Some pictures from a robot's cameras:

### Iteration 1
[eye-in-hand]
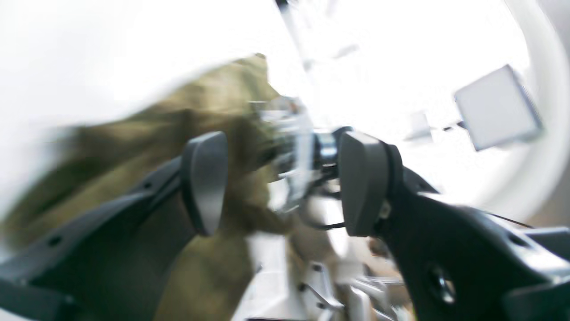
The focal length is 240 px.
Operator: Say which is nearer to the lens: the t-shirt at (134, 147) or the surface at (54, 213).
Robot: The surface at (54, 213).
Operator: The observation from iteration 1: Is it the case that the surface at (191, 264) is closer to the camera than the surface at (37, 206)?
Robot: Nope.

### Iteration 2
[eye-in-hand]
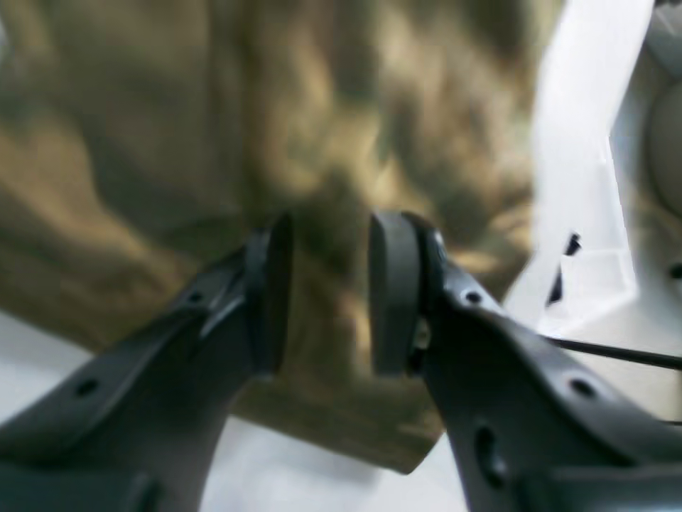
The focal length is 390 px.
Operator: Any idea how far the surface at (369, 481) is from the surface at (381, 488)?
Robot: 0.8 cm.
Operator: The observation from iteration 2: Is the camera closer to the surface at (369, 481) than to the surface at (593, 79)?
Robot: Yep.
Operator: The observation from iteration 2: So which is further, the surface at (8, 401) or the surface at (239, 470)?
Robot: The surface at (239, 470).
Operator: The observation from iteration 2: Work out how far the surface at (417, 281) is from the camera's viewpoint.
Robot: 8.8 cm.
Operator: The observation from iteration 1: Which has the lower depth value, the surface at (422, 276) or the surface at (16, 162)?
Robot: The surface at (422, 276).
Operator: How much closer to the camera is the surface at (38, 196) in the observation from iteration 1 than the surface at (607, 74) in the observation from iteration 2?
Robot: 8.3 cm.
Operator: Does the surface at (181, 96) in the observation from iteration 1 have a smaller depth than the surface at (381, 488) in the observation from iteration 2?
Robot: Nope.
